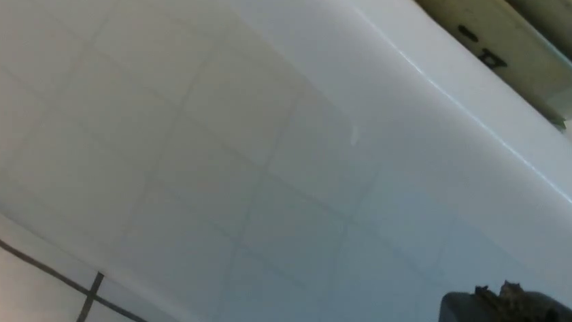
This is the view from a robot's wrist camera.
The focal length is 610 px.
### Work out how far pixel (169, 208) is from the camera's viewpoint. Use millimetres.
183

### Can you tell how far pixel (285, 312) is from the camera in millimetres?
206

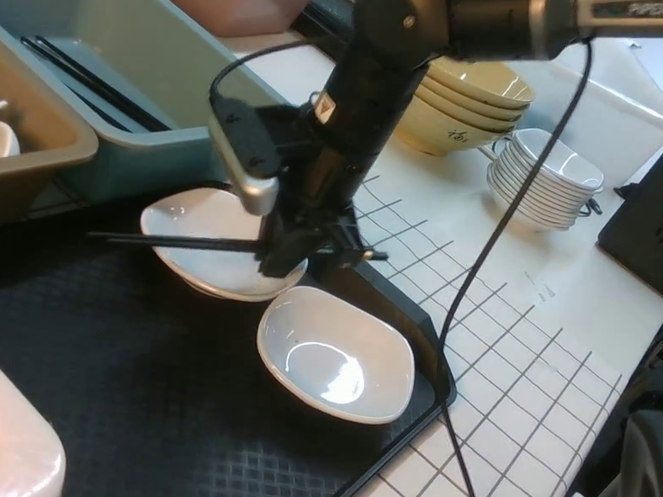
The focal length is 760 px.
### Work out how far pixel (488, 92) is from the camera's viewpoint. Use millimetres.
954

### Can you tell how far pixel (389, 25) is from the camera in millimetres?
474

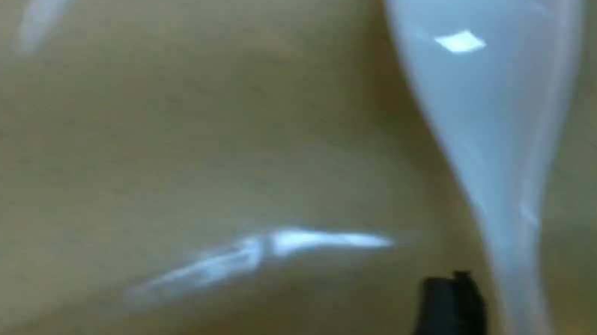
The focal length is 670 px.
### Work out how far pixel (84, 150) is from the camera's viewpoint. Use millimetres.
153

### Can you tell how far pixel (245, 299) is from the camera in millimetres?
160

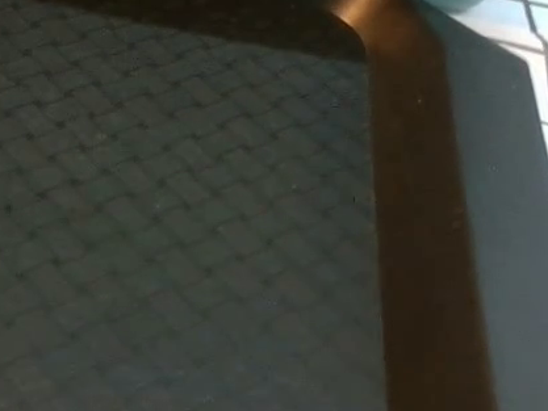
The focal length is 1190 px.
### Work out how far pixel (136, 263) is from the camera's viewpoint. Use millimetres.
286

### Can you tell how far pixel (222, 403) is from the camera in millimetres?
261

